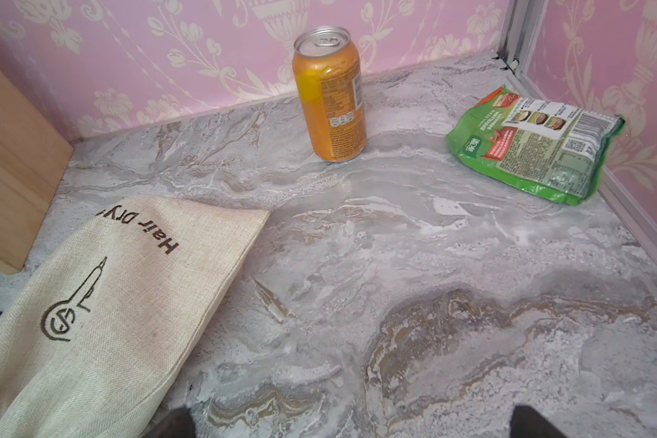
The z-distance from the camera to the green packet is thirteen inches.
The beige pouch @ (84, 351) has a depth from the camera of eight inches.
